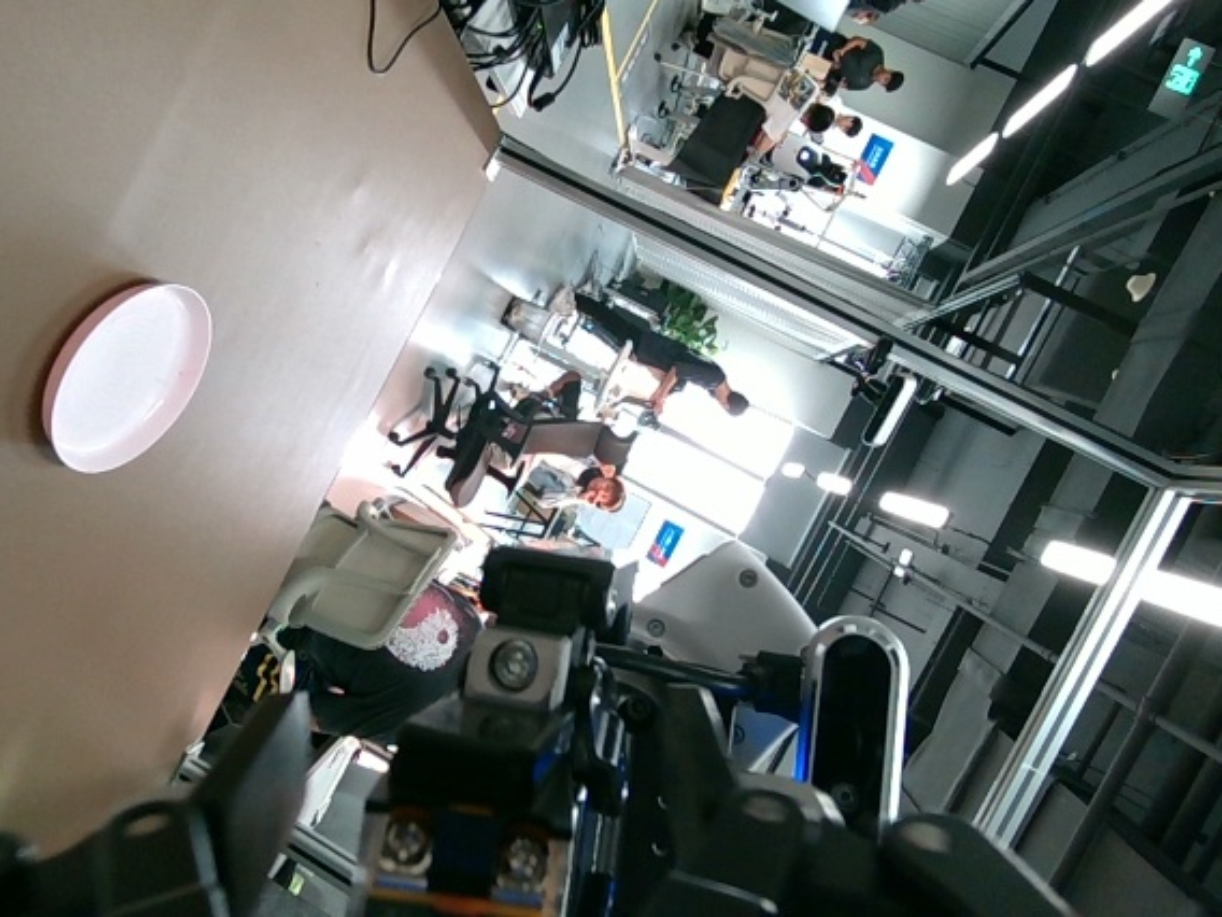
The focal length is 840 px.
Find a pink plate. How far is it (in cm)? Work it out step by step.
Pixel: (130, 369)
Edges: (60, 457), (193, 290)
Span in the image = sqrt((193 - 60)^2 + (457 - 290)^2) = 213 px
Physical span: about 18.4 cm
Depth = focal length * physical span / span in the image = 840 * 18.4 / 213 = 72.6 cm
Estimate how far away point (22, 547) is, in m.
0.730
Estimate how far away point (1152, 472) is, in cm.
127.1
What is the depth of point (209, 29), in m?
0.637
